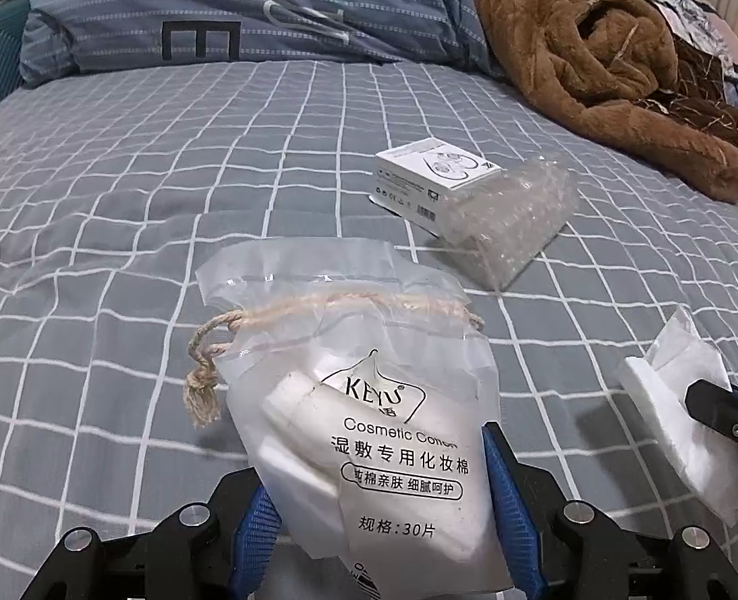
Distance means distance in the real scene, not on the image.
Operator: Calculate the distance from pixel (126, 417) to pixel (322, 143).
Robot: 0.310 metres
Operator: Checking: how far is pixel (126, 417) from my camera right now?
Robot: 0.161 metres
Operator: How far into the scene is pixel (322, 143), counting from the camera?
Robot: 0.385 metres
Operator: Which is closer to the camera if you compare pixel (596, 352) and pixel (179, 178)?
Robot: pixel (596, 352)
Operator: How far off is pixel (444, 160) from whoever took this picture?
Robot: 0.295 metres
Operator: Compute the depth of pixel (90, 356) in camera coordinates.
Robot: 0.182 metres
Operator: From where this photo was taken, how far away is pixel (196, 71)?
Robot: 0.597 metres
